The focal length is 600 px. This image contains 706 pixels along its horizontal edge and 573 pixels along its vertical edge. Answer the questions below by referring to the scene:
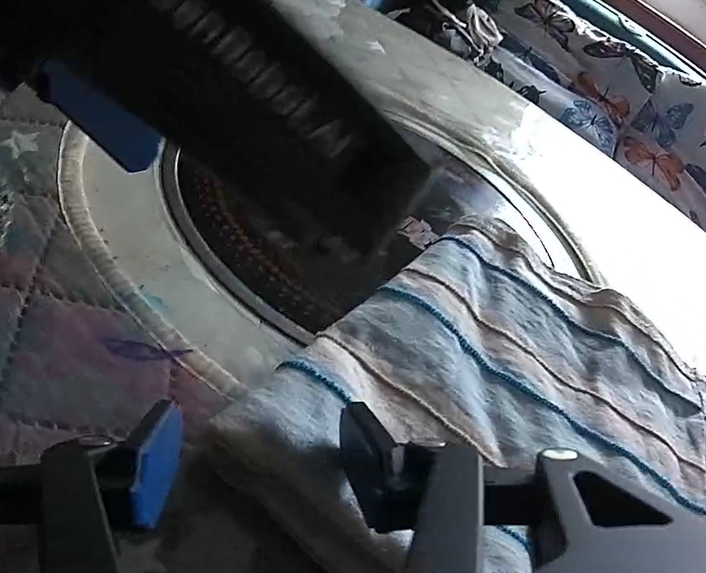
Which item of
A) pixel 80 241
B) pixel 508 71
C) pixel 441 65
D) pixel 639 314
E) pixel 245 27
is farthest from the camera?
pixel 508 71

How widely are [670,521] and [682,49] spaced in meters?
2.396

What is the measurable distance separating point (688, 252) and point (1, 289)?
1.716 ft

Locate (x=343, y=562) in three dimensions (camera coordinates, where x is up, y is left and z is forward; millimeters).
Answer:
(-80, 1, 162)

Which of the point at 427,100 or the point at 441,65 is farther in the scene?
the point at 441,65

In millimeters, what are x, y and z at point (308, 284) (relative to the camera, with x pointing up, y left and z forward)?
(1, 19, 266)

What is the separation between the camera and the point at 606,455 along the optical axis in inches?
8.50

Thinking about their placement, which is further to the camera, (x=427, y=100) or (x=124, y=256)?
(x=427, y=100)

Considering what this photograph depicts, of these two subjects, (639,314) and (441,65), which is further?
(441,65)

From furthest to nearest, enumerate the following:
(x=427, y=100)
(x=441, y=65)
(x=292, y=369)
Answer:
1. (x=441, y=65)
2. (x=427, y=100)
3. (x=292, y=369)

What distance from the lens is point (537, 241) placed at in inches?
14.74

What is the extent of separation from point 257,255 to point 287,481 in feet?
0.408

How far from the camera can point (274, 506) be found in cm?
16.7

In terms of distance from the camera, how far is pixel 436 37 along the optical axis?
4.881 ft

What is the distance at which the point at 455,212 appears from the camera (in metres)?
0.361

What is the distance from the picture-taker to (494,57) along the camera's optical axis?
1.666 meters

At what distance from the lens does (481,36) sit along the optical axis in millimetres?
1544

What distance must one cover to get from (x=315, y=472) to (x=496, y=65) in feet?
5.572

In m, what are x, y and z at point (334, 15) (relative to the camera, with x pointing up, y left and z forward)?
(0.272, 0.012, 0.565)

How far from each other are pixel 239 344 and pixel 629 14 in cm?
231.1

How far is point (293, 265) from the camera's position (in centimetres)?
27.0

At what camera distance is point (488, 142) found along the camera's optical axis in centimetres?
45.9

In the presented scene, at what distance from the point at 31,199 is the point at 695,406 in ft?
1.069
